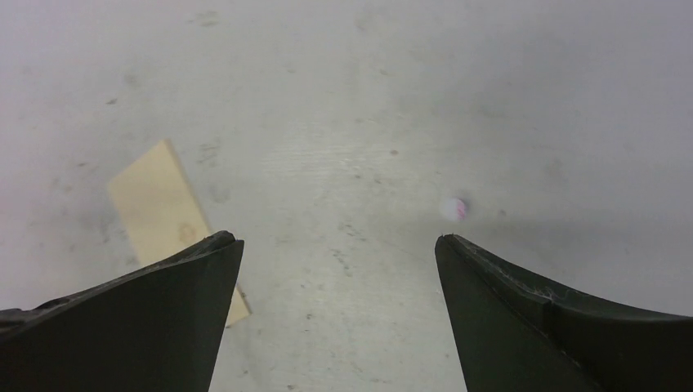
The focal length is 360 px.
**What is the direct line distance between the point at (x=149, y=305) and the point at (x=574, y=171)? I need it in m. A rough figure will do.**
0.31

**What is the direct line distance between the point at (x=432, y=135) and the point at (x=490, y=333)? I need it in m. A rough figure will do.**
0.24

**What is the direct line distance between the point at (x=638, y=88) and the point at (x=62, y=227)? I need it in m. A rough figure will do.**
0.64

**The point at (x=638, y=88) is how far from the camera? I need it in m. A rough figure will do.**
0.27

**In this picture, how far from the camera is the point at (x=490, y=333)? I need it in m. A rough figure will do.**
0.10

